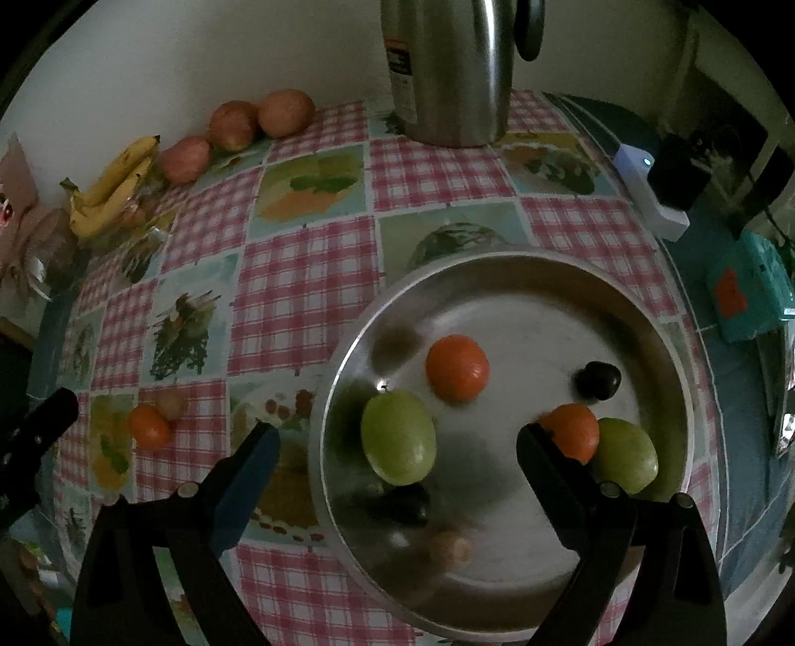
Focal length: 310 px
A tool is carried from the green fruit @ [398, 434] straight over to the dark round fruit @ [597, 380]. Does it head right or left in the picture?
Right
Held up as a printed transparency and seen from its printed side, which side of the dark round fruit @ [597, 380] would the green fruit @ [398, 434] be on, right or left?
Left
If you push the steel bowl @ [542, 312] toward the centre of the photo, on which side of it are you, right or left?
Right
